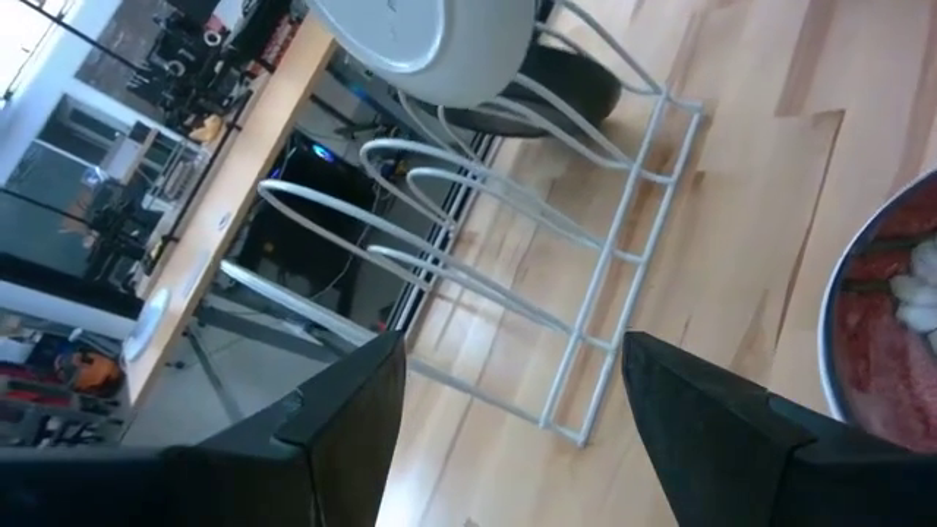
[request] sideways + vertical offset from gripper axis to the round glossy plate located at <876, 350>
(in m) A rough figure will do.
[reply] Adjust 0.19m to the right and 0.06m down.
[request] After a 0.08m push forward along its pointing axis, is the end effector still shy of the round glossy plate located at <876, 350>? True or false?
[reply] True.
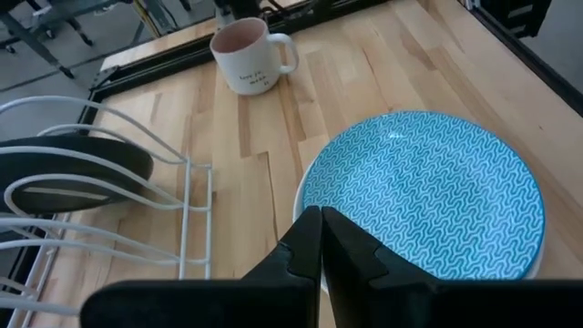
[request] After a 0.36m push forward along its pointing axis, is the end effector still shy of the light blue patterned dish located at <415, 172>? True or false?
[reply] False.
